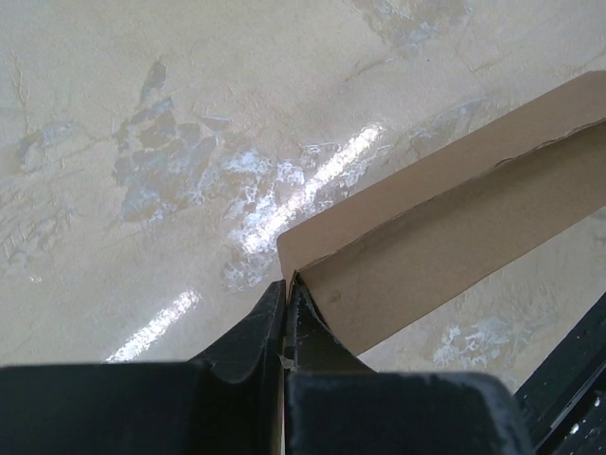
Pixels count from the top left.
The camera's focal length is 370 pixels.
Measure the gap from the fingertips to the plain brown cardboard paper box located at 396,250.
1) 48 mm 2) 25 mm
1) 48 mm
